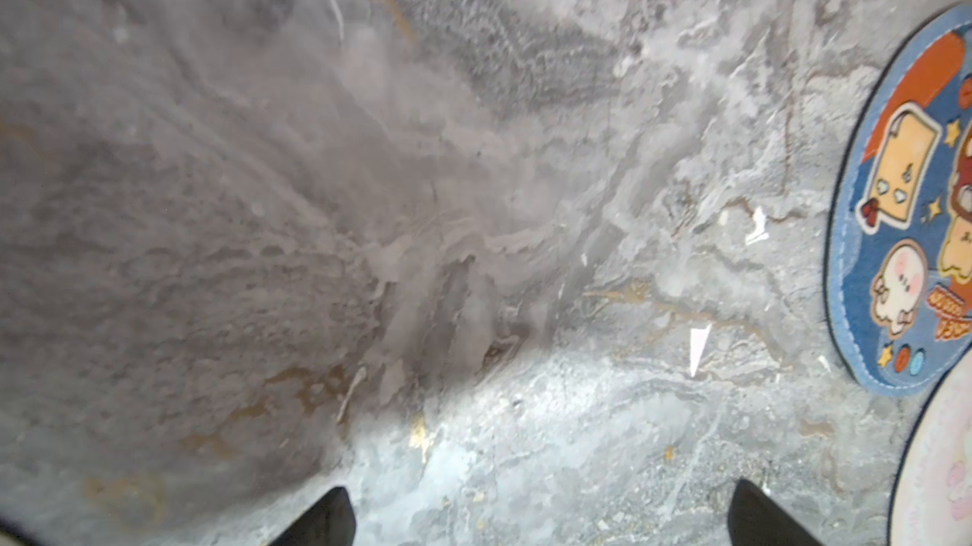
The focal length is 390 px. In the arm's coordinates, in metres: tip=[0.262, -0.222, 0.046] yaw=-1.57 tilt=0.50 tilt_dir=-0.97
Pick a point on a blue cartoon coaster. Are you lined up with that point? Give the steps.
Blue cartoon coaster: pixel (935, 184)
Where the gripper would land: (502, 427)
Offset right in the image ≈ 0.220 m
Offset up in the image ≈ 0.069 m
Image right, in the arm's axes = (cos(yaw), sin(yaw)) = (cos(-1.57), sin(-1.57)) = (0.001, -1.000)
Image up, in the arm's axes = (-sin(yaw), cos(yaw)) = (1.000, 0.001)
Move = offset right × image right + offset up × image up = 0.220 × (0.001, -1.000) + 0.069 × (1.000, 0.001) = (0.069, -0.220) m
New position = tip + move = (0.262, -0.222) + (0.069, -0.220) = (0.331, -0.442) m
Length of the move = √(0.069² + (-0.220)²) = 0.231 m
Lined up (within 0.02 m)? 0.231 ≥ 0.02, so no
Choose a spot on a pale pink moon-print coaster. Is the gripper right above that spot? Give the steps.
Pale pink moon-print coaster: pixel (967, 442)
Where the gripper would land: (502, 427)
Offset right in the image ≈ 0.321 m
Offset up in the image ≈ -0.089 m
Image right, in the arm's axes = (cos(yaw), sin(yaw)) = (cos(-1.57), sin(-1.57)) = (0.001, -1.000)
Image up, in the arm's axes = (-sin(yaw), cos(yaw)) = (1.000, 0.001)
Move = offset right × image right + offset up × image up = 0.321 × (0.001, -1.000) + (-0.089) × (1.000, 0.001) = (-0.089, -0.321) m
New position = tip + move = (0.262, -0.222) + (-0.089, -0.321) = (0.173, -0.543) m
Length of the move = √((-0.089)² + (-0.321)²) = 0.333 m
Lined up (within 0.02 m)? 0.333 ≥ 0.02, so no
